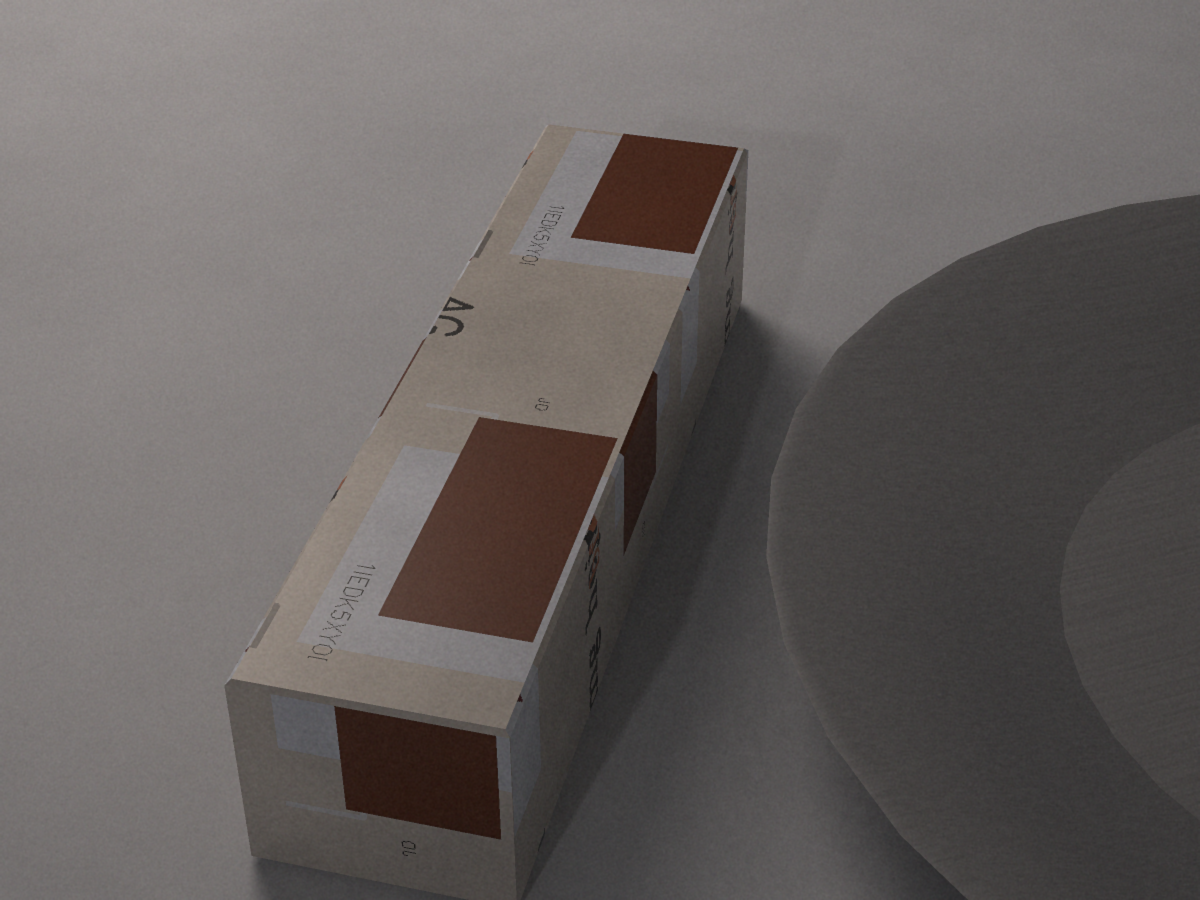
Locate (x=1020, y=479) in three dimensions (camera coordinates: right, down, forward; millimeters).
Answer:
(76, 5, 370)

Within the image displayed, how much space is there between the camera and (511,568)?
12.09 inches

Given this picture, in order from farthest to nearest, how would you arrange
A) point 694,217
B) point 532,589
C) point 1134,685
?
point 694,217 > point 1134,685 > point 532,589

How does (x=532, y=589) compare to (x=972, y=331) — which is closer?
(x=532, y=589)

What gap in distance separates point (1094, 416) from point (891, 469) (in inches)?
1.94

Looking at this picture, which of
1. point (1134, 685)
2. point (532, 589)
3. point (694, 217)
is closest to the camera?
point (532, 589)

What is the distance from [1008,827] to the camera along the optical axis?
0.966 ft

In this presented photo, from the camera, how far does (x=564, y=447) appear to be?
33.0 centimetres

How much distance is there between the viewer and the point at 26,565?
1.197 feet

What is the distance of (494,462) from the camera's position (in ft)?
1.07

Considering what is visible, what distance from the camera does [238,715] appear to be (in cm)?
29.2

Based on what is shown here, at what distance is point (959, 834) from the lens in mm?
289

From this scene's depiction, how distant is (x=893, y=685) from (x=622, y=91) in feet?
0.75

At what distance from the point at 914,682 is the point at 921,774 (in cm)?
2.3

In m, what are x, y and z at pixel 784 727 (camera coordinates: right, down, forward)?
(0.030, 0.045, 0.332)

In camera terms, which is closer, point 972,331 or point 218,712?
point 218,712

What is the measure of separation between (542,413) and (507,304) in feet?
0.11

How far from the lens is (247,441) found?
1.291 ft

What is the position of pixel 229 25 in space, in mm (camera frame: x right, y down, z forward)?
(-96, -110, 535)

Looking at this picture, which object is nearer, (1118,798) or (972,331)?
(1118,798)

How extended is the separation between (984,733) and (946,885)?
24 mm

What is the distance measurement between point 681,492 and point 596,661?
5.6 centimetres

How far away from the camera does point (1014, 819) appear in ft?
0.97
